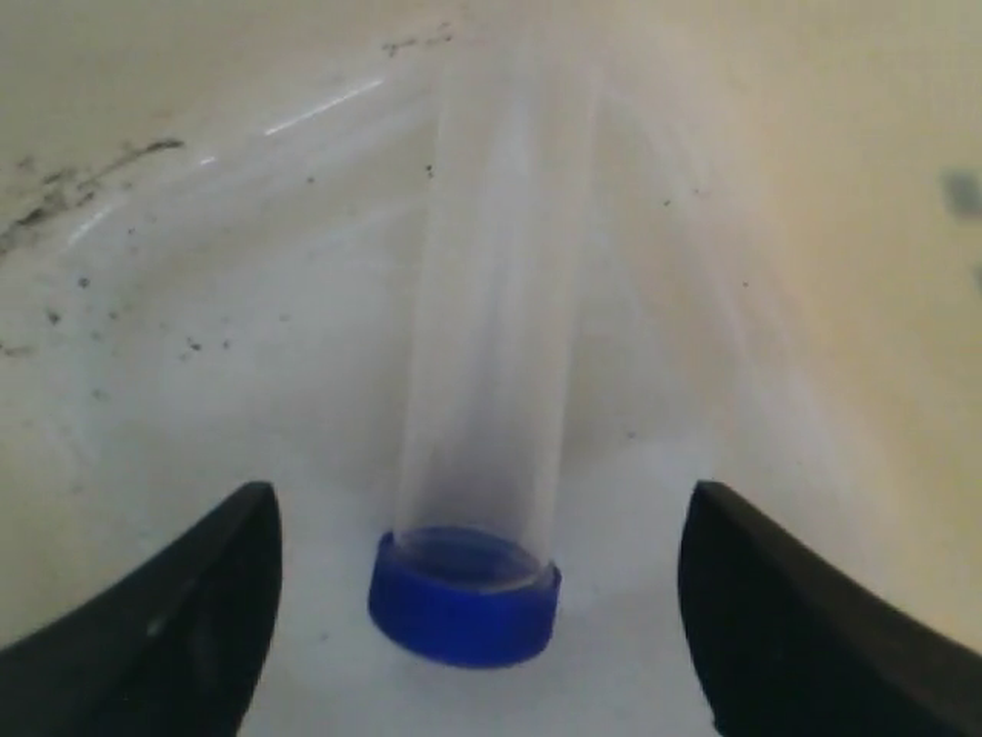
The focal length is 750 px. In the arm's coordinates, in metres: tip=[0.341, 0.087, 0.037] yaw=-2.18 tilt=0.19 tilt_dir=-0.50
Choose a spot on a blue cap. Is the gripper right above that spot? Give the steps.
Blue cap: at (445, 614)
Spot straight below the gripper: (486, 460)
Gap right in the image: about -0.006 m
Gap up in the image: about -0.013 m
Image right, in the arm's axes = (cos(yaw), sin(yaw)) = (cos(-2.18), sin(-2.18)) = (-0.572, -0.820)
Image up, in the arm's axes = (-sin(yaw), cos(yaw)) = (0.820, -0.572)
Move = gap right * image right + gap up * image up = -0.006 * (-0.572, -0.820) + (-0.013) * (0.820, -0.572) = (-0.007, 0.012) m
New position = tip + move = (0.341, 0.087) + (-0.007, 0.012) = (0.334, 0.099) m
Distance to move = sqrt((-0.007)^2 + 0.012^2) = 0.014 m
Lined up (within 0.02 m)? 0.014 < 0.02, so yes
